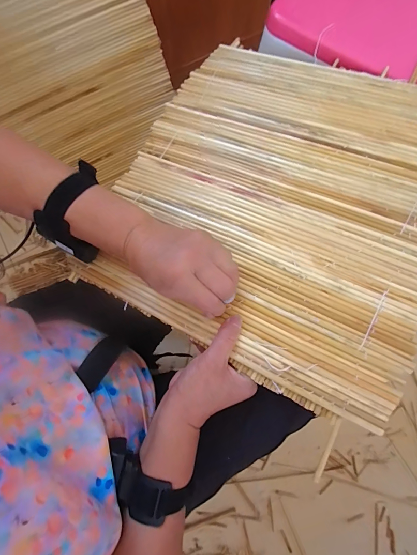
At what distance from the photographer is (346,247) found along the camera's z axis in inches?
12.85

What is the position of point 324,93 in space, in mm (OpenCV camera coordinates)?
(163, -258, 405)

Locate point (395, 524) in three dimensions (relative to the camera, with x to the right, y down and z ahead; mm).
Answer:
(405, 527, 660)

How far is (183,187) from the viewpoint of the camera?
1.301 feet

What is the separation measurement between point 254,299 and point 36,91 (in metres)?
0.619

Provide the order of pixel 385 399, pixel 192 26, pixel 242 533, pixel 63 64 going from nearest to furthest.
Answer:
pixel 385 399 → pixel 63 64 → pixel 242 533 → pixel 192 26

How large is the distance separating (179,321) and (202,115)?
301 mm

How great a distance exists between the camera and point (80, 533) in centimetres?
23.3

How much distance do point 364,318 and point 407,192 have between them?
0.159 m

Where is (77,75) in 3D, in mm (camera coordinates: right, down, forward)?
(-265, -418, 614)

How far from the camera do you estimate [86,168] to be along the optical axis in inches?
12.39

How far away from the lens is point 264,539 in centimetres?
67.2

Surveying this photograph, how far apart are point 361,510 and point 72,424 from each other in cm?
70.3

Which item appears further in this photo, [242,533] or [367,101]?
[242,533]

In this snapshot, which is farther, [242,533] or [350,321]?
[242,533]

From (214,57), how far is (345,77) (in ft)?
0.673

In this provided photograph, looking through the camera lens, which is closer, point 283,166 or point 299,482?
point 283,166

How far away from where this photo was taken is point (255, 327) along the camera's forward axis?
0.320 meters

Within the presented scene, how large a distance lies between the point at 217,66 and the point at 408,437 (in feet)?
2.848

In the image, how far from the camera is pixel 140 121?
724 mm

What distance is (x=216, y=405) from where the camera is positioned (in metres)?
0.303

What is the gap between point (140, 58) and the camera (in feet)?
2.090

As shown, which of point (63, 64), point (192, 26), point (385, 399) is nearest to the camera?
point (385, 399)
